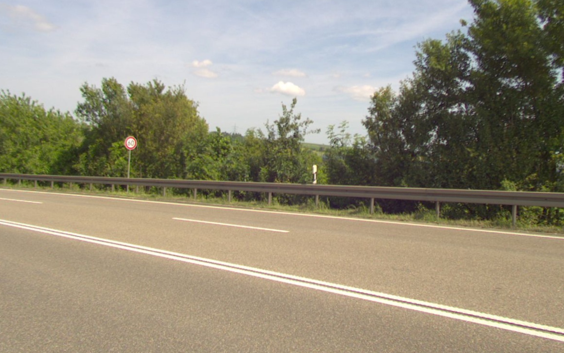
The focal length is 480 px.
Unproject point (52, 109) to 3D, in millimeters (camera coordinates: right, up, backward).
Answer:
(-18916, 5355, -39880)

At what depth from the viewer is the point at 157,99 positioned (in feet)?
96.5

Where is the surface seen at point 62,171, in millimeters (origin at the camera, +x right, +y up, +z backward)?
(-13790, 309, -30633)

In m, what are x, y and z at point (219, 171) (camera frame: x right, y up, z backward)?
(-2.82, 0.20, -21.94)

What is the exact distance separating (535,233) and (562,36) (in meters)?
6.41

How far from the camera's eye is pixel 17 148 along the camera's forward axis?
34.9 meters

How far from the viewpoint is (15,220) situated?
13.2 meters

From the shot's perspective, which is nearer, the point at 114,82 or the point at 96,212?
the point at 96,212

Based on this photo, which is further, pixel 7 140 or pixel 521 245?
pixel 7 140

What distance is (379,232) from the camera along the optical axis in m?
10.6

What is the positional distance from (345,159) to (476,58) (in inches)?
205

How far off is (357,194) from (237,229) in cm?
417

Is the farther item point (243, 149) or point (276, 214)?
point (243, 149)

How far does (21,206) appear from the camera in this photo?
57.7 feet

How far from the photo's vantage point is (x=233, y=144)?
23881 millimetres

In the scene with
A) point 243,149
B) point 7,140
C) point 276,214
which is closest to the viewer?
point 276,214

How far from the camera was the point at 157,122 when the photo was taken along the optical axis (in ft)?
82.3

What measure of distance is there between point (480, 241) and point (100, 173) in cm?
2318

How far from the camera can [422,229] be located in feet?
36.7

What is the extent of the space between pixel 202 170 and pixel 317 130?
18.7 ft

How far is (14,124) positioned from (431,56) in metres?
33.7

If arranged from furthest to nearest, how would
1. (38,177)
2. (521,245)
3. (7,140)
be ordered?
1. (7,140)
2. (38,177)
3. (521,245)

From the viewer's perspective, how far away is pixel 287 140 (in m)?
19.8
